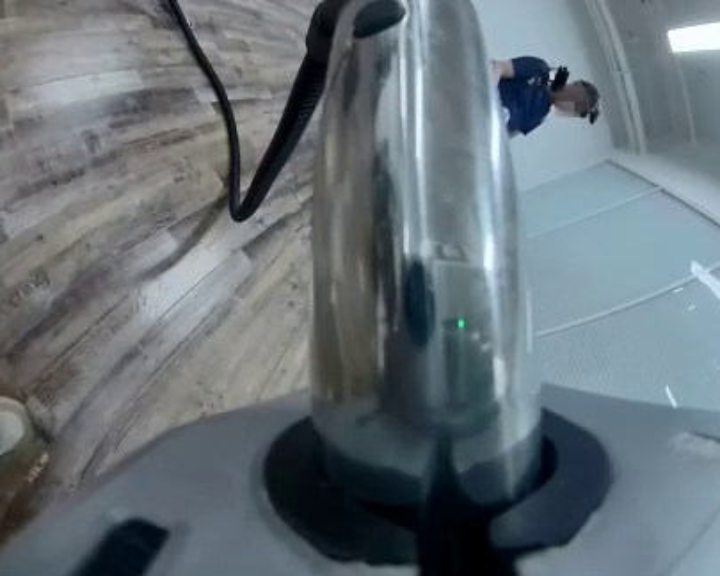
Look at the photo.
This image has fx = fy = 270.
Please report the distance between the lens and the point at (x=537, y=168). 2621 mm or so.
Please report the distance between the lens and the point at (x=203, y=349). 809 mm or so.
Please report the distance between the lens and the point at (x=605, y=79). 1742 mm or so.
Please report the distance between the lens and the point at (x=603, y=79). 1752 mm or so.
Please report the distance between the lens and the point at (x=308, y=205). 1368 mm or so.
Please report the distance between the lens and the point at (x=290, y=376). 1049 mm or so.
